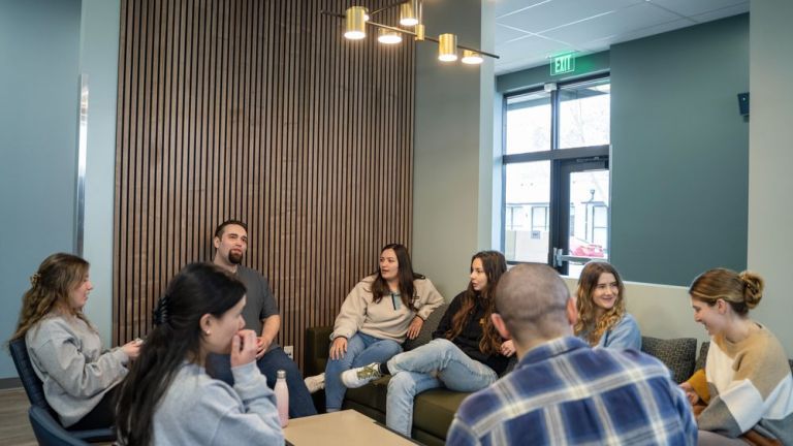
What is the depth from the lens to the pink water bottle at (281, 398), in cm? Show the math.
Edges: (278, 370), (286, 425)
Real size parallel to the image plane ≈ 26.7 cm
Size in the image = sqrt((286 - 278)^2 + (425 - 370)^2) = 56 px
Focal length ≈ 600 px
Depth = focal length * real size / size in the image = 600 * 26.7 / 56 = 286.1 cm
